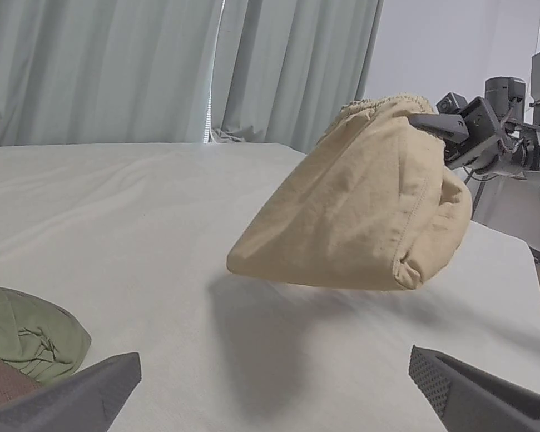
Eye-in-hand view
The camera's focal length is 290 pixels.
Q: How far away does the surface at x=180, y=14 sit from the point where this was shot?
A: 103.7 centimeters
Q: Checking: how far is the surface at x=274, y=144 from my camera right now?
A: 173.6 centimeters
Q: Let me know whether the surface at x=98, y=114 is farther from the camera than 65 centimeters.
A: yes
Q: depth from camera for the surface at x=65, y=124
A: 93.8 centimeters
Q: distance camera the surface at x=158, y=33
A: 101.8 centimeters
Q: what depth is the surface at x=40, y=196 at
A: 51.1 centimeters
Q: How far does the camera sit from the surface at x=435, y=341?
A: 36.8 centimeters
